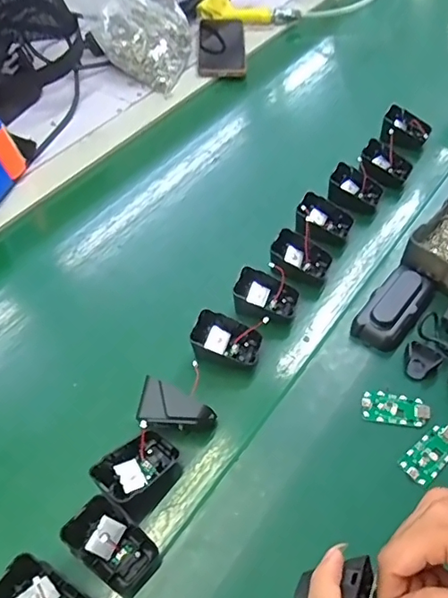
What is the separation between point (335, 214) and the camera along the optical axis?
2.036 ft

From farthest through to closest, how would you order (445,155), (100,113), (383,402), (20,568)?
(100,113) → (445,155) → (383,402) → (20,568)

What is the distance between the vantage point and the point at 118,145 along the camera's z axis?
2.625 feet

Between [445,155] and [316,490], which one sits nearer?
[316,490]

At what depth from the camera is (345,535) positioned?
401 mm

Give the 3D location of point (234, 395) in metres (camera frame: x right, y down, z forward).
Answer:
(0.013, 0.100, 0.506)

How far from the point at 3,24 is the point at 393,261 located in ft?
2.20

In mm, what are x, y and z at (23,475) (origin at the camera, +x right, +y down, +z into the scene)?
(-256, 233, 664)

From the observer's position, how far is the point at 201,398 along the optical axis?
50.1 centimetres

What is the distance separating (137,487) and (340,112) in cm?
63.8

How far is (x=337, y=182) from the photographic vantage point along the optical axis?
2.102 feet

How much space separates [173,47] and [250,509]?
71.2 centimetres

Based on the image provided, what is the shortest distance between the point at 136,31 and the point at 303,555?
776 mm

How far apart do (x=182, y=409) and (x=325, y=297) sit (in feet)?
0.73

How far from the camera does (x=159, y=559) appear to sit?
0.39m

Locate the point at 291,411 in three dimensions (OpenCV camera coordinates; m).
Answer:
(0.065, 0.108, 0.464)

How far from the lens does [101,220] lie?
672mm

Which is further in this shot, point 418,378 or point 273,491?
point 418,378

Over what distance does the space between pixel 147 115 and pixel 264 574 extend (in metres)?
0.67

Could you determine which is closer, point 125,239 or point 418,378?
point 418,378

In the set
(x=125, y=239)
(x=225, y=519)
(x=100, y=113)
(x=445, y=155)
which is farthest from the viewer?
(x=100, y=113)

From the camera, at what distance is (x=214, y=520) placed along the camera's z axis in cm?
40.6

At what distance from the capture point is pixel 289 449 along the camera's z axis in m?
0.44
